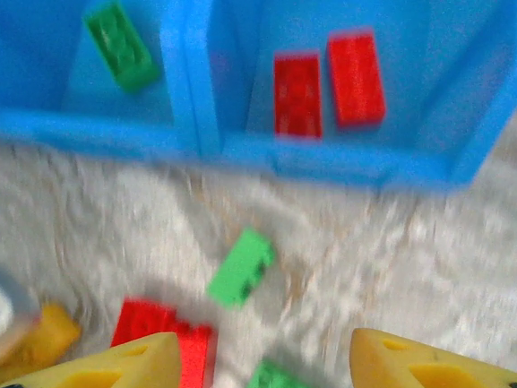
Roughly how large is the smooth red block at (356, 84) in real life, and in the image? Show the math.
Real size ≈ 6.7 cm
Opposite edges: (350, 33), (362, 125)
Size in pixels = √((362 - 350)² + (125 - 33)²) = 93 px
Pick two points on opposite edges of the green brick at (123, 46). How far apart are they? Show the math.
Real size ≈ 3.1 cm
Opposite edges: (104, 59), (139, 37)
Size in pixels = √((139 - 104)² + (59 - 37)²) = 41 px
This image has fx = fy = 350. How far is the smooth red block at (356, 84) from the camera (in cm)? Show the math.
Depth = focal length × real size / size in pixels = 350 × 6.7 / 93 = 25.2 cm
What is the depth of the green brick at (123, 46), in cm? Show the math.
Depth = focal length × real size / size in pixels = 350 × 3.1 / 41 = 26.5 cm
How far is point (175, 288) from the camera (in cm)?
25.1
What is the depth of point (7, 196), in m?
0.276
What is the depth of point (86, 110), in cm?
27.7
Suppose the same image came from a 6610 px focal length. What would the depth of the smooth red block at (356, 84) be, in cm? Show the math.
Depth = focal length × real size / size in pixels = 6610 × 6.7 / 93 = 476.2 cm
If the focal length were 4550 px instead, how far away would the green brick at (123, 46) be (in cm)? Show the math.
Depth = focal length × real size / size in pixels = 4550 × 3.1 / 41 = 344.0 cm
